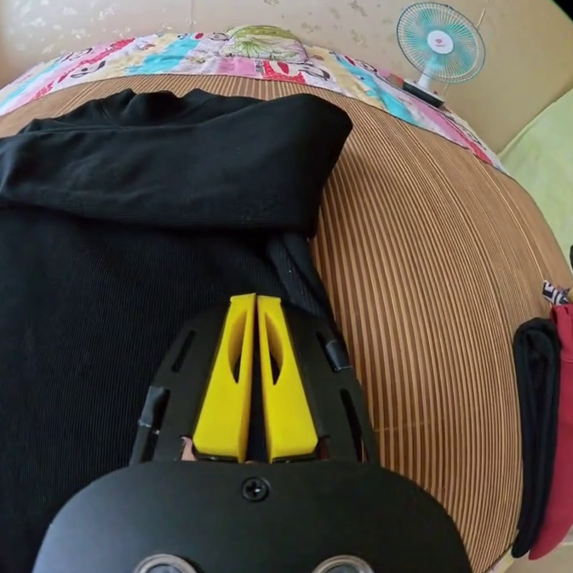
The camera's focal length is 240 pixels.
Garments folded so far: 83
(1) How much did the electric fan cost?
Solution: Can't tell from the photo.
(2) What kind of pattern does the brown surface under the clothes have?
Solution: It has a pattern of narrow parallel stripes.
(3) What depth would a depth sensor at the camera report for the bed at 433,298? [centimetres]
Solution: 20 centimeters.
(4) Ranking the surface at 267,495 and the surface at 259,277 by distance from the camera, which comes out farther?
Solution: The surface at 259,277.
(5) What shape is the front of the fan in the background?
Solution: The front of the fan is round.
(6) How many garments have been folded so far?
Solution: So far, 83 garments have been folded.
